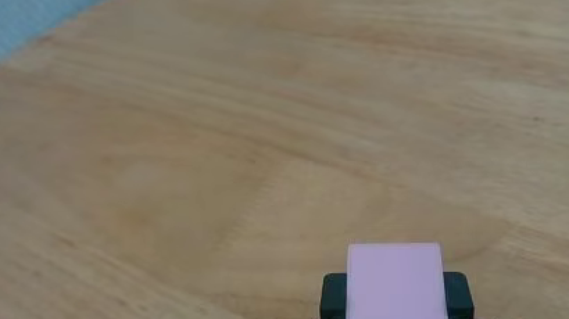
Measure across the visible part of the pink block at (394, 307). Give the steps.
Physical size ~ 2.9 cm
Opposite edges: (346, 308), (444, 306)
Size in pixels = sqrt((444 - 346)**2 + (308 - 306)**2) = 98 px
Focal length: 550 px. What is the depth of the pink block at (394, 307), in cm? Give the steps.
Distance = focal length * physical size / size in pixels = 550 * 2.9 / 98 = 16.3 cm
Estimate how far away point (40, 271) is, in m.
0.239
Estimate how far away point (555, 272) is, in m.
0.196
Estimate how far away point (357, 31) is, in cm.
30.9
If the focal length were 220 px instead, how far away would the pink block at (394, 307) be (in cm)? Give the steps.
Distance = focal length * physical size / size in pixels = 220 * 2.9 / 98 = 6.5 cm
